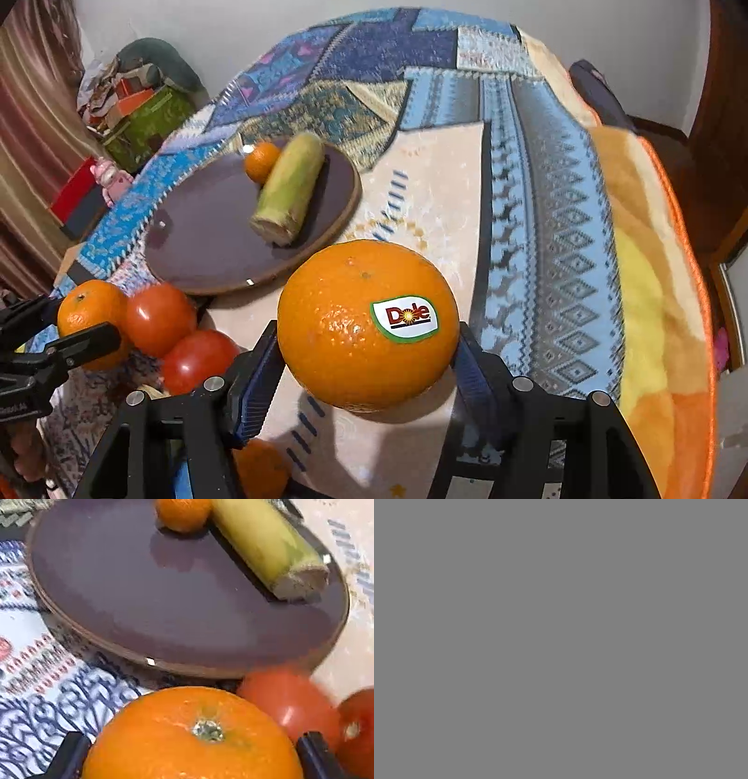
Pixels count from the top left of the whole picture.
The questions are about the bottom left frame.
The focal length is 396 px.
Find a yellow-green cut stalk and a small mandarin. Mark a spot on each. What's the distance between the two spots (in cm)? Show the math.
Yellow-green cut stalk: pixel (269, 544), depth ~ 22.2 cm
Small mandarin: pixel (184, 504), depth ~ 24.2 cm
Gap across the image ~ 5.9 cm
Depth gap = 24.2 - 22.2 = 2.0 cm
Straight-line distance = sqrt(gap across the image**2 + depth gap**2) = sqrt(5.9**2 + 2.0**2) = 6.2 cm
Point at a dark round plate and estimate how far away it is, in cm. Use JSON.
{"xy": [131, 601], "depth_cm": 21.0}
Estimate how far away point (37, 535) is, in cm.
20.8
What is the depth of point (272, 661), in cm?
18.4
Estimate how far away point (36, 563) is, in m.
0.193
